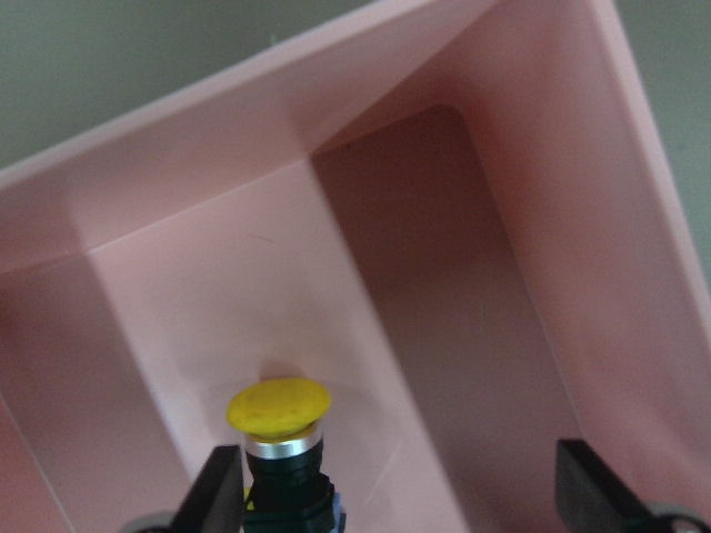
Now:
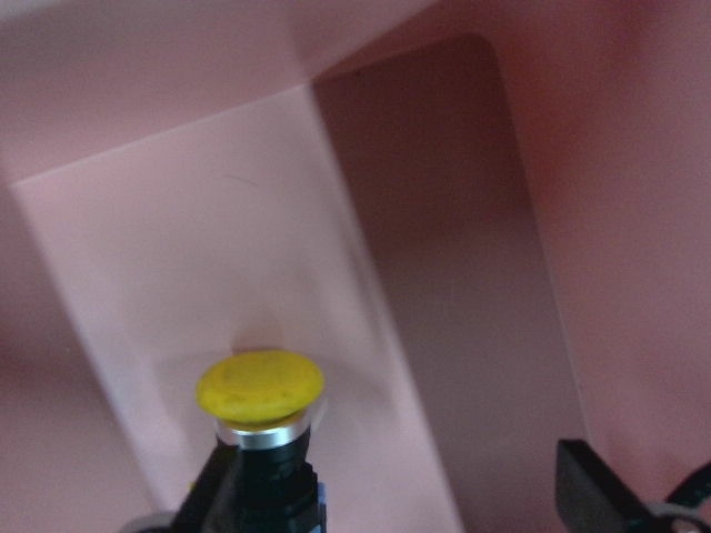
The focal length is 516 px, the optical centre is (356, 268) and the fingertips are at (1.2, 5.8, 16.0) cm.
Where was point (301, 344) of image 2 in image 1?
[317, 372]
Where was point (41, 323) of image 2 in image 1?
[111, 360]
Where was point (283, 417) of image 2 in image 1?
[296, 431]
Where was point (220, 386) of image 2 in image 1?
[244, 406]
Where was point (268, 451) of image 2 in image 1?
[283, 460]
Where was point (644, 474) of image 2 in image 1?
[637, 472]
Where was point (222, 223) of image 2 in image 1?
[247, 274]
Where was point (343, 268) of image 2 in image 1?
[348, 305]
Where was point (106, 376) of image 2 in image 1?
[161, 402]
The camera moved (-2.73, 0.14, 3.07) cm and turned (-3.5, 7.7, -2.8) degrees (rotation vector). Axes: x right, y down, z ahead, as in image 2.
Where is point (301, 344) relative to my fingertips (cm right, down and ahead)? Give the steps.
Match in image 1: (317, 372)
Lens distortion: small
Without the rotation = (317, 372) rotated by (3.5, -7.7, 2.8) degrees = (243, 338)
Parallax in x = 243 - 301 = -58 px
Pixels from centre = 243 - 356 = -113 px
Depth = (focal length * move right - pixels from centre * move ahead) / parallax = (516 * (-2.73) - (-113) * 3.07) / (-58) = (-1408.68 - (-346.91)) / (-58) = -1061.77 / (-58) = 18.3 cm
Right of the camera = (x - centre x) * depth / focal length = (301 - 356) * 18.3 / 516 = -2.0 cm
Down from the camera = (y - centre y) * depth / focal length = (344 - 268) * 18.3 / 516 = 2.7 cm
Offset = (right, down, depth) - fingertips = (-2.0, 2.7, 18.3) - (1.2, 5.8, 16.0) = (-3.2, -3.1, 2.3) cm
If I closed now, would that point be between the fingertips? no
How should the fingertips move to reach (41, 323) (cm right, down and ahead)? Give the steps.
Match in image 1: (111, 360)
Lens distortion: small
Without the rotation = (111, 360) rotated by (3.5, -7.7, 2.8) degrees = (18, 319)
Parallax in x = 18 - 41 = -23 px
Pixels from centre = 18 - 356 = -338 px
Depth = (focal length * move right - pixels from centre * move ahead) / parallax = (516 * (-2.73) - (-338) * 3.07) / (-23) = (-1408.68 - (-1037.66)) / (-23) = -371.02 / (-23) = 16.1 cm
Right of the camera = (x - centre x) * depth / focal length = (41 - 356) * 16.1 / 516 = -9.8 cm
Down from the camera = (y - centre y) * depth / focal length = (323 - 268) * 16.1 / 516 = 1.7 cm
Offset = (right, down, depth) - fingertips = (-9.8, 1.7, 16.1) - (1.2, 5.8, 16.0) = (-11.0, -4.1, 0.1) cm
If I closed now, would that point be between the fingertips? no
